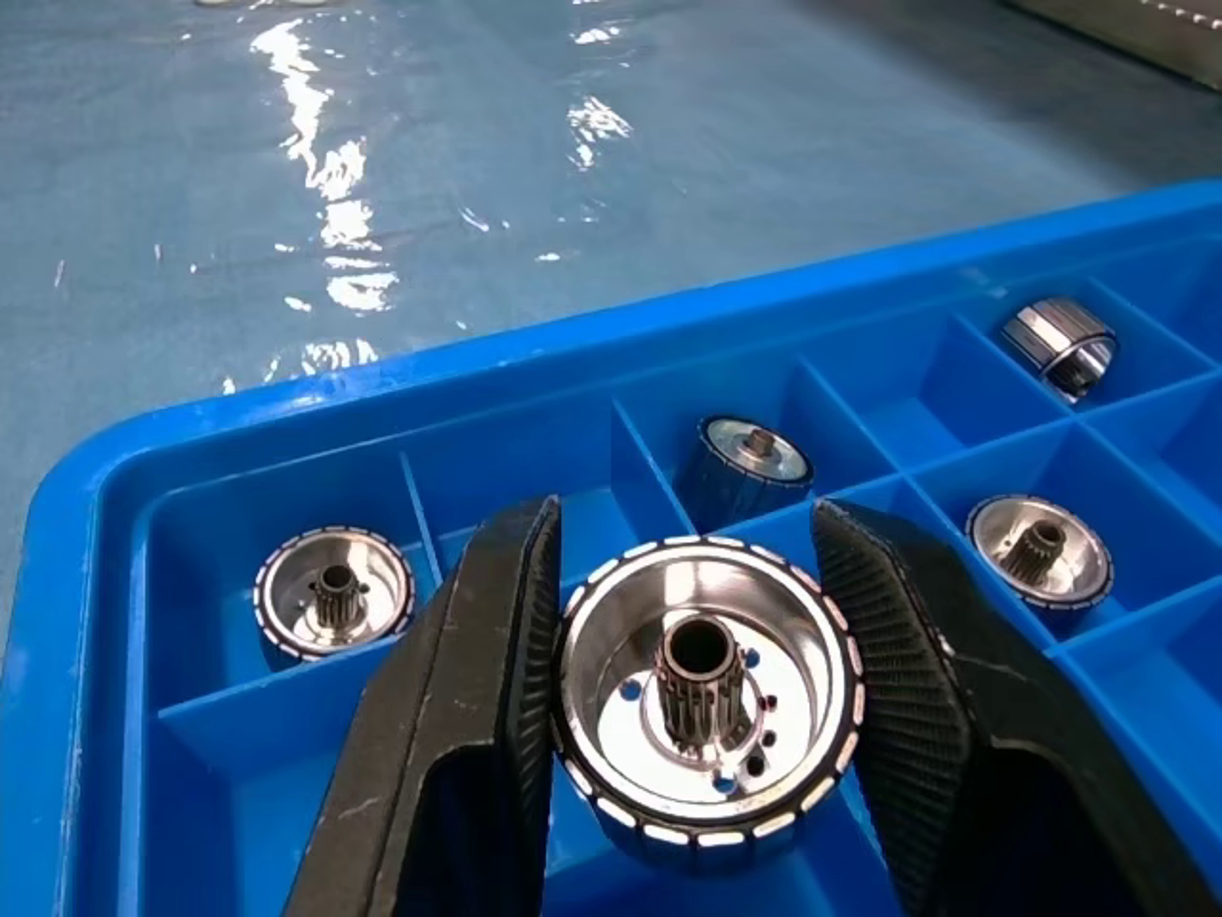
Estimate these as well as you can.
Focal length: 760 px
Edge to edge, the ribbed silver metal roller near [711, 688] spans three centimetres.
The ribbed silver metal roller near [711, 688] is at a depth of eight centimetres.
